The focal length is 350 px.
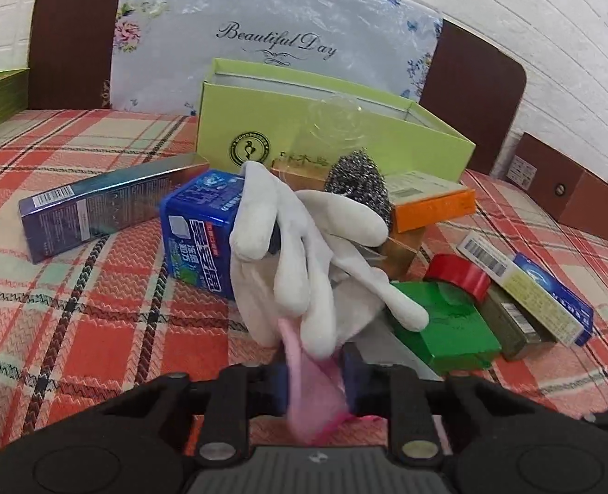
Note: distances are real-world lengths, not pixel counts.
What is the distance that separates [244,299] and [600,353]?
0.329m

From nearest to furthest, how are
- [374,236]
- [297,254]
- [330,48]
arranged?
[297,254] → [374,236] → [330,48]

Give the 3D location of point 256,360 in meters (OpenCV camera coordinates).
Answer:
(-0.023, 0.055, 0.159)

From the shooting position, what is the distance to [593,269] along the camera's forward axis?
1.273ft

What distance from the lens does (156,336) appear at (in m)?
0.155

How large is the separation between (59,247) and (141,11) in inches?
14.79

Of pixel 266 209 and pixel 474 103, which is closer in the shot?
pixel 266 209

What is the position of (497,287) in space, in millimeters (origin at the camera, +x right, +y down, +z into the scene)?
(142, 29, 225)

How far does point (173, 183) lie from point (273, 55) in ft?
0.998

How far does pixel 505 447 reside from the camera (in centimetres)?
5.0

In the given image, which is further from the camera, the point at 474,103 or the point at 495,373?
the point at 474,103

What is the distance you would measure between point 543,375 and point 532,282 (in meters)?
0.069

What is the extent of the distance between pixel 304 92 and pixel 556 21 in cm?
54.7

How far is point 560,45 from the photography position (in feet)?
1.488

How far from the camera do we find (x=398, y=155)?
1.023ft

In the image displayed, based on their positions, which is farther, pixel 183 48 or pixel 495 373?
pixel 183 48

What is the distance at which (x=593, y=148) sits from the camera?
1.976 ft

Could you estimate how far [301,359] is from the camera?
123 millimetres

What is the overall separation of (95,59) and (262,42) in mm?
248

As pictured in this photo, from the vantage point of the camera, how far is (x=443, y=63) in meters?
0.460

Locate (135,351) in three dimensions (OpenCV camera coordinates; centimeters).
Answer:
(-8.0, 4.8, 14.4)

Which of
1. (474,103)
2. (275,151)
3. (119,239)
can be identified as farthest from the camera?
(474,103)

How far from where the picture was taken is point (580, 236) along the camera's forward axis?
0.474 metres
